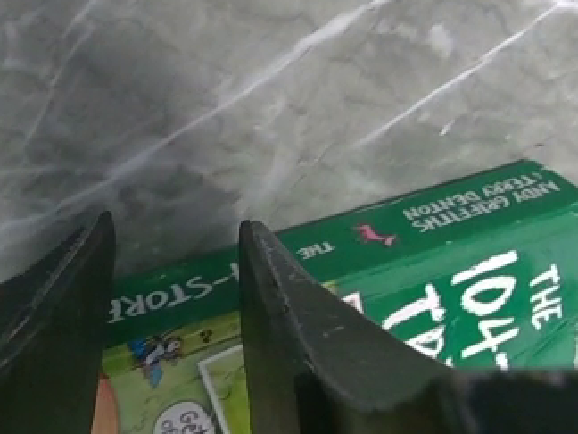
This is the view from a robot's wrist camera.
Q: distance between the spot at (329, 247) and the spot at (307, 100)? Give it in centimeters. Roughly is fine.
3 cm

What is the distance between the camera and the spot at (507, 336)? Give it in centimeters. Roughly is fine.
19 cm

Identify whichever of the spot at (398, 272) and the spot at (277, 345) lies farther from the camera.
The spot at (398, 272)

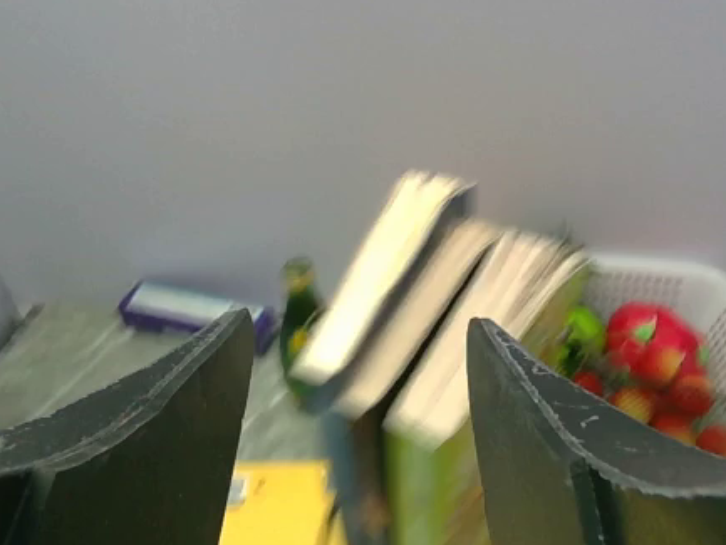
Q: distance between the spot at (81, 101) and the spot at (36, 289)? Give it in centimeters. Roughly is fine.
31 cm

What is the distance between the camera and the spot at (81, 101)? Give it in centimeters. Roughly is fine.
66 cm

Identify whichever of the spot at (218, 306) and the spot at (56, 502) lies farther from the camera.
The spot at (218, 306)

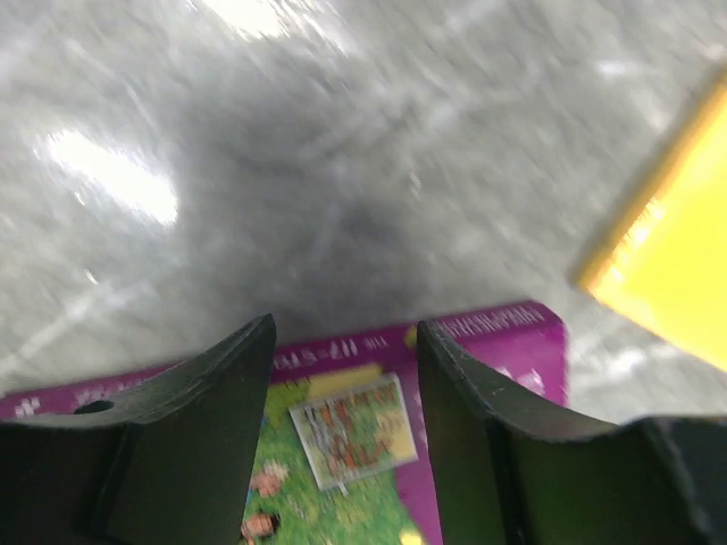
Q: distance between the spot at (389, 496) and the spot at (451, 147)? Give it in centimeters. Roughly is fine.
13 cm

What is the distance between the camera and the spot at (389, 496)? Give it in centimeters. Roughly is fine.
17 cm

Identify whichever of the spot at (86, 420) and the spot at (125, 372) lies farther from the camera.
The spot at (125, 372)

